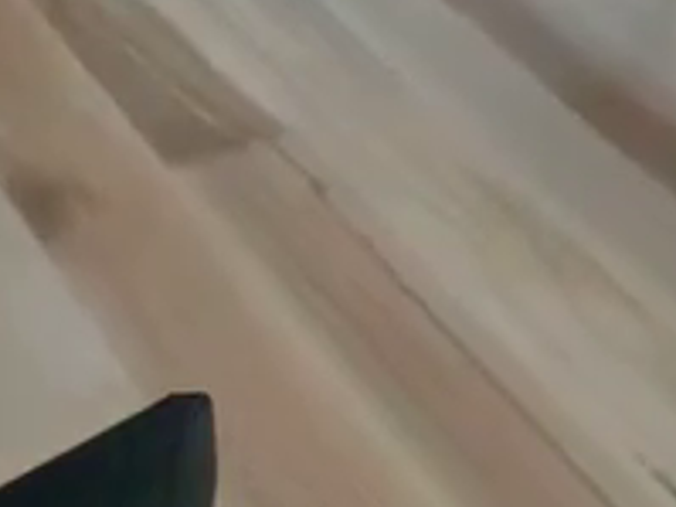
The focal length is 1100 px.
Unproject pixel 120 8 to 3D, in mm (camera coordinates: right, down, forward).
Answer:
(-71, -81, 371)

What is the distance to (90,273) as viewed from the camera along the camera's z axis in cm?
28.6

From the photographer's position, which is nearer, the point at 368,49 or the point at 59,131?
the point at 59,131

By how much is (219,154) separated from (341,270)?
2.18 inches

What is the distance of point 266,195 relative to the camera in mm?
315

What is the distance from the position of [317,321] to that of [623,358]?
81 mm

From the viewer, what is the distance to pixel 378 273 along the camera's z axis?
29.9cm

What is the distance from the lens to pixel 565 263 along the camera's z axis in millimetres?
311

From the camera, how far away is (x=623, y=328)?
0.968 ft

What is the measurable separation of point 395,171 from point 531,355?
7.6 centimetres

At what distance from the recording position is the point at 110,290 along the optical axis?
28.4cm

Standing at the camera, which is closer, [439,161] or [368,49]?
[439,161]

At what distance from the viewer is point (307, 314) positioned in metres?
0.286

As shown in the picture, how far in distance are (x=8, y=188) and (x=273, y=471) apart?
113 mm

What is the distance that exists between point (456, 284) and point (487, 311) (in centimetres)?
1.2

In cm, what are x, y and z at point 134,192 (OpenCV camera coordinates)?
(-5.5, -1.7, 31.0)

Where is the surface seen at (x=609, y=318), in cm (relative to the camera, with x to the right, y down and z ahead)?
(7.5, 1.8, 29.8)

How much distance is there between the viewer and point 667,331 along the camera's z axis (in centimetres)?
29.6

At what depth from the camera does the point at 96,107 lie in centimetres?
33.3

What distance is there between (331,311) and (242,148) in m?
0.067
